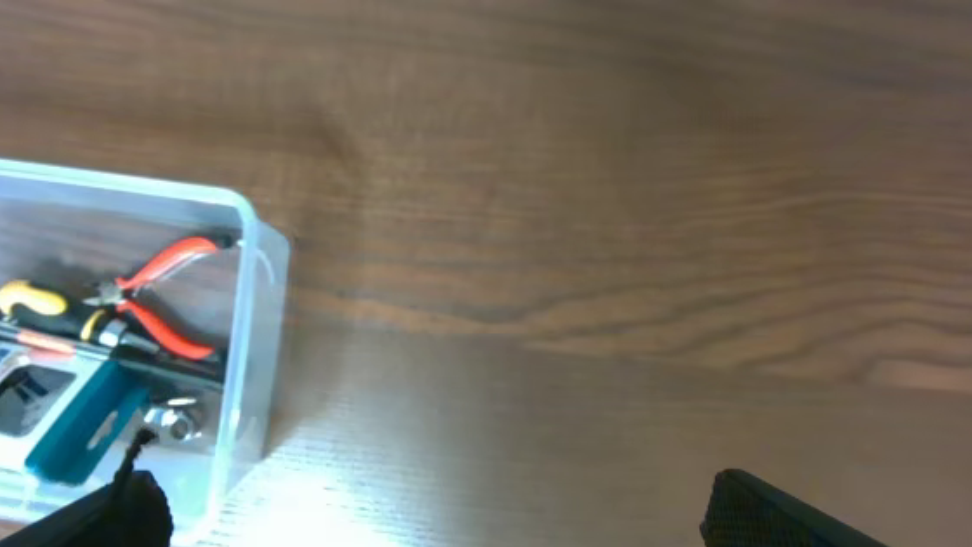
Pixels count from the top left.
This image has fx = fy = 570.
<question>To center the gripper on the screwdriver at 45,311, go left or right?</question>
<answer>left</answer>
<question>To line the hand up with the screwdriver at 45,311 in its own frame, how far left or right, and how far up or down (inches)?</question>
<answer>9.9 in to the left / 3.1 in down</answer>
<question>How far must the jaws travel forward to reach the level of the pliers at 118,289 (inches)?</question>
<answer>11.1 in</answer>
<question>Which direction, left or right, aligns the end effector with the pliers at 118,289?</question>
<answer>left</answer>
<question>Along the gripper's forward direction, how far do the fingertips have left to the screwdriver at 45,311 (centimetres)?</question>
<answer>25.5 cm</answer>
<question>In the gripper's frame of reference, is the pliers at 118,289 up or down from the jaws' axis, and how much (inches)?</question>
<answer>3.0 in down</answer>
